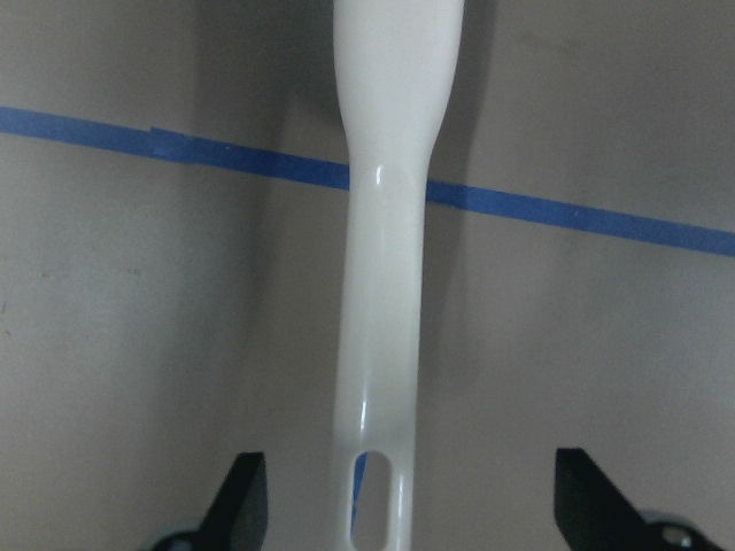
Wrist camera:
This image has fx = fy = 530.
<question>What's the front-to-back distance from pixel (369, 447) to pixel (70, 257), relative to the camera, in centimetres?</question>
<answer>Roughly 6.2 cm.</answer>
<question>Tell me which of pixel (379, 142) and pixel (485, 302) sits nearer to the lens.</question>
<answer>Pixel (379, 142).</answer>
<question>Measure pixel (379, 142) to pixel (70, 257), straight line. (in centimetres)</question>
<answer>Roughly 14.2 cm.</answer>
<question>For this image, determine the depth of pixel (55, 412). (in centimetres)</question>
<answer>Roughly 22.9 cm.</answer>
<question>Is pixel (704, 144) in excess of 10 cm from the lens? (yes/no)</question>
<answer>Yes.</answer>
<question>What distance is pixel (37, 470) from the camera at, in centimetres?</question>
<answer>Roughly 23.3 cm.</answer>
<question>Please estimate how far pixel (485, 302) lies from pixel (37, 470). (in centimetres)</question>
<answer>Roughly 20.9 cm.</answer>
